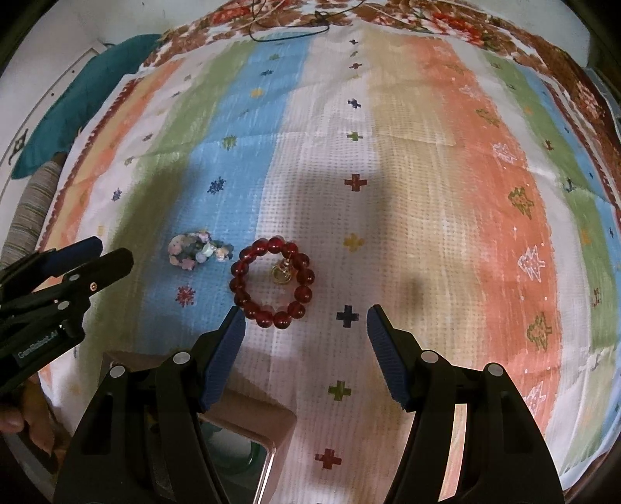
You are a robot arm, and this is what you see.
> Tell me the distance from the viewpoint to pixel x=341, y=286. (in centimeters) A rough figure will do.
18
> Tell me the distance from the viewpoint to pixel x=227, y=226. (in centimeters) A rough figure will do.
21
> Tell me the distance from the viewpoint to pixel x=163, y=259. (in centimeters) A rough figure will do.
21
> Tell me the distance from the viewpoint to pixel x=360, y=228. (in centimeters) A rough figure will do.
19
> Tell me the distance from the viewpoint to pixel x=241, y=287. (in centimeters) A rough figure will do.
19
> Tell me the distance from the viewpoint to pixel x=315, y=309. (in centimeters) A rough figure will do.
17
